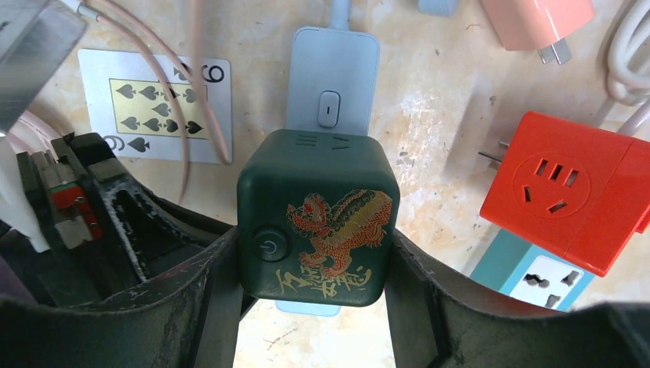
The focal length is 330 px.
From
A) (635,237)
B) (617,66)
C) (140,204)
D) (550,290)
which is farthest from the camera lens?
(635,237)

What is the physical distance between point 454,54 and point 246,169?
142 mm

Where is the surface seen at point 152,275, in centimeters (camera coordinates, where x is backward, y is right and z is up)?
(-11.8, -6.2, -3.2)

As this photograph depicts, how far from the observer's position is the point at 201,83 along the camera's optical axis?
194mm

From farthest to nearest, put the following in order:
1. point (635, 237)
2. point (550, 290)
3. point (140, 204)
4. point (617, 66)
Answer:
point (635, 237) > point (550, 290) > point (617, 66) > point (140, 204)

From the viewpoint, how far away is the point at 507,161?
0.17m

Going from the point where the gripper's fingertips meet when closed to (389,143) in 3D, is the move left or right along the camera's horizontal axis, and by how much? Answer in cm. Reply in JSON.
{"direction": "right", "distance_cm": 4.4}

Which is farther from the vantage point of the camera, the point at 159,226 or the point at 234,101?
the point at 234,101

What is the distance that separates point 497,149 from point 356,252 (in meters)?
0.14

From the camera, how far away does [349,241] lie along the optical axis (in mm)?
115

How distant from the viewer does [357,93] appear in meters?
0.17

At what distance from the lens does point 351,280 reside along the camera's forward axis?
0.284 feet

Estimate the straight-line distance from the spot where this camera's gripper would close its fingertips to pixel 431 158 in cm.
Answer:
10.0

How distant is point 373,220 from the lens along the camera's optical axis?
0.11 meters

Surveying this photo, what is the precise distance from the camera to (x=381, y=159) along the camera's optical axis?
126mm

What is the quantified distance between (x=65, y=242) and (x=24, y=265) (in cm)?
2.2

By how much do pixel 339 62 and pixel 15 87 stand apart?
0.394 feet

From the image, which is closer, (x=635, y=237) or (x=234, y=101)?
(x=234, y=101)

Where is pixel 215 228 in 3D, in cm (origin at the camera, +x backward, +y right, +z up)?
(-18.2, -6.0, -2.3)

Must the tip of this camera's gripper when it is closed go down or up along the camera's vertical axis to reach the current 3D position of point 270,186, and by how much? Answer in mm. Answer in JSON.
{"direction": "up", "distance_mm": 20}

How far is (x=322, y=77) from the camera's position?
0.16 meters

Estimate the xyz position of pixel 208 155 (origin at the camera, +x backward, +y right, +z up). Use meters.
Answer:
(-0.209, -0.074, 0.020)

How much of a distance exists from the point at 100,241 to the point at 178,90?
11.5cm

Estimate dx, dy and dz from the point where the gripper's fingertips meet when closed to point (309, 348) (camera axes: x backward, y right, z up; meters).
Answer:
(-0.109, -0.009, -0.106)

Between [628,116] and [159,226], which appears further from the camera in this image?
[628,116]

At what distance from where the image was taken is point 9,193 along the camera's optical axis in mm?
86

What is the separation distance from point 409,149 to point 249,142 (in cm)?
10.0
